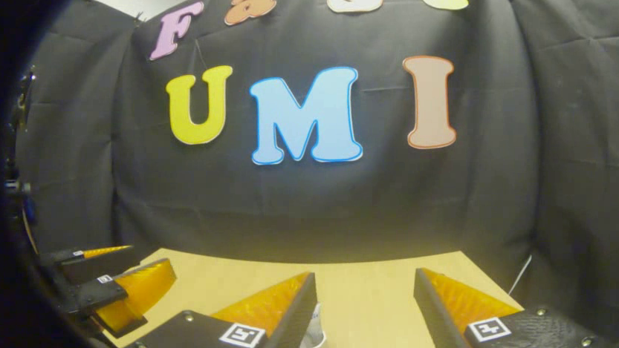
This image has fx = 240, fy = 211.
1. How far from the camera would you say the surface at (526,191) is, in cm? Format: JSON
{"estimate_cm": 51.4}
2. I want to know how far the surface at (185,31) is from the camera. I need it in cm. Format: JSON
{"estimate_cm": 82.1}
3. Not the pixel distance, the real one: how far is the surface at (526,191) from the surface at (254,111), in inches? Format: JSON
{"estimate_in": 36.6}
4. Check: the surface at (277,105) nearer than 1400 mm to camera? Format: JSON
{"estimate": true}
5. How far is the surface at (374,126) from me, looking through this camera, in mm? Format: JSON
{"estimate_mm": 652}
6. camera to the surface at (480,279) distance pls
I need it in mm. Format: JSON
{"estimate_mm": 455}
